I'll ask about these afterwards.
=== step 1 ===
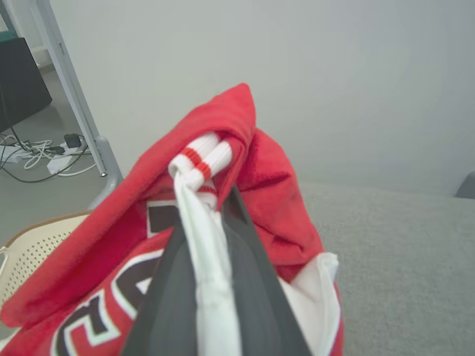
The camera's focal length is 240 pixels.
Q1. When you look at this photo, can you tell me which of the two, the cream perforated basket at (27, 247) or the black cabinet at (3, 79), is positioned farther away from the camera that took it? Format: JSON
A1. {"answer": "black cabinet"}

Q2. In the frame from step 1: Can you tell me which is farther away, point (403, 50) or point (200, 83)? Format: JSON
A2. {"answer": "point (200, 83)"}

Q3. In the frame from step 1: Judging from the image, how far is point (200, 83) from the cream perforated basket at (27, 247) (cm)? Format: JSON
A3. {"answer_cm": 59.1}

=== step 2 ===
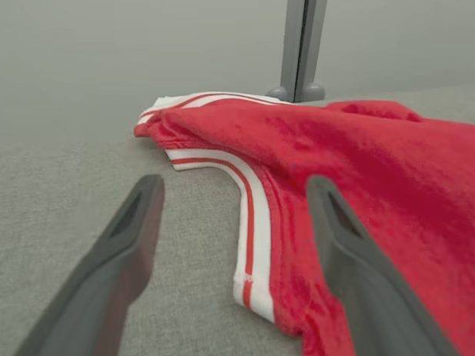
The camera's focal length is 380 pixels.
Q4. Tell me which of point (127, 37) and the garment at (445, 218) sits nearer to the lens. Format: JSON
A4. {"answer": "garment at (445, 218)"}

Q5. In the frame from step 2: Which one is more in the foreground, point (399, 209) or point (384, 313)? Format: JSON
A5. {"answer": "point (384, 313)"}

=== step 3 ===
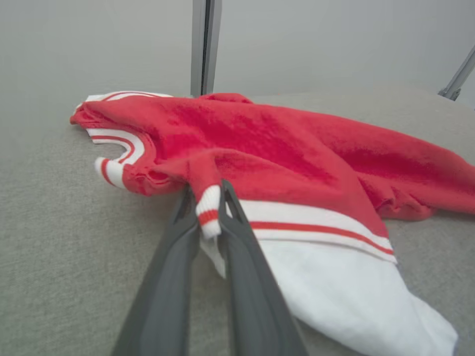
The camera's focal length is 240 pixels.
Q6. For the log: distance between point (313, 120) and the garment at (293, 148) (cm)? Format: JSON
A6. {"answer_cm": 3.8}

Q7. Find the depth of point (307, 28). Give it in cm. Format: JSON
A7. {"answer_cm": 62.1}

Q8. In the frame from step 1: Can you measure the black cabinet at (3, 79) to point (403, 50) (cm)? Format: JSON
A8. {"answer_cm": 194.9}

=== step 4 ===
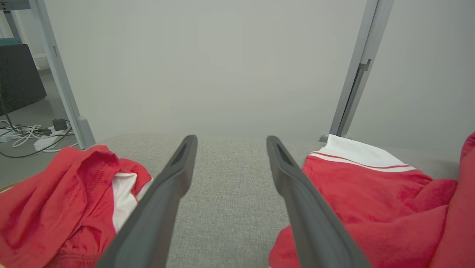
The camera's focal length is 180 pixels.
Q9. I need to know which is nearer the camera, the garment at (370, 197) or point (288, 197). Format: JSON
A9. {"answer": "point (288, 197)"}

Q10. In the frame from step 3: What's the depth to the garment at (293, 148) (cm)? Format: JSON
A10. {"answer_cm": 17.4}

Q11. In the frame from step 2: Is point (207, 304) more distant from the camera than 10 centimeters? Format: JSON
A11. {"answer": true}

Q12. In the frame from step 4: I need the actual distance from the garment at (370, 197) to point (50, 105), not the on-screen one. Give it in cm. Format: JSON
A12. {"answer_cm": 213.0}

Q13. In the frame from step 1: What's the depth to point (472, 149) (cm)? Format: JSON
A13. {"answer_cm": 50.3}

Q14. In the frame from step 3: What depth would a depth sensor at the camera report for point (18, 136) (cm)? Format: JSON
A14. {"answer_cm": 22.3}

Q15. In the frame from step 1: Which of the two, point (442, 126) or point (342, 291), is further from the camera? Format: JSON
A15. {"answer": "point (442, 126)"}

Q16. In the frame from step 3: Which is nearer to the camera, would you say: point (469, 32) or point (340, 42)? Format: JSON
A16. {"answer": "point (340, 42)"}

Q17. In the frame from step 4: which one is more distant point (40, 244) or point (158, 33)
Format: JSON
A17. {"answer": "point (158, 33)"}

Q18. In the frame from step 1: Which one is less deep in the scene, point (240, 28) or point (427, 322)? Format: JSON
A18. {"answer": "point (427, 322)"}

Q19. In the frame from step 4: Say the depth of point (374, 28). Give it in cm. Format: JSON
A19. {"answer_cm": 50.1}

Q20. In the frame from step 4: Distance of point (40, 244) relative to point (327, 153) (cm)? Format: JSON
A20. {"answer_cm": 35.7}

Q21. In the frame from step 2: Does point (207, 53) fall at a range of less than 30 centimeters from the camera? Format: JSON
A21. {"answer": false}

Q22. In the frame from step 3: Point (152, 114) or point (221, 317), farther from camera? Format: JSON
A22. {"answer": "point (152, 114)"}

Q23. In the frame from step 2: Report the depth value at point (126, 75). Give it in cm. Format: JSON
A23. {"answer_cm": 56.6}

